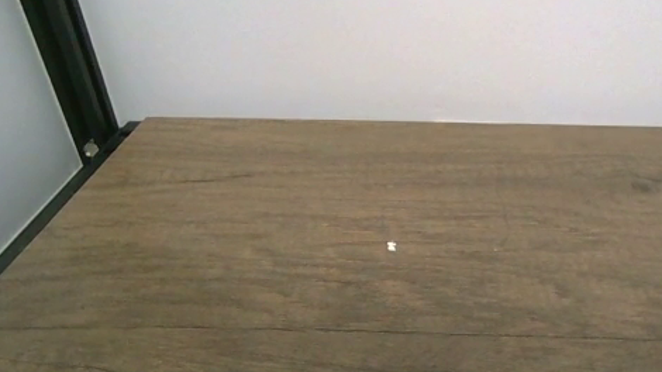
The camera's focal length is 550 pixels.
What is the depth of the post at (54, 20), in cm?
38.8
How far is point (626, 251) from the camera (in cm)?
31.3
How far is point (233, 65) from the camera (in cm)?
45.2
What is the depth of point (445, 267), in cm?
30.5
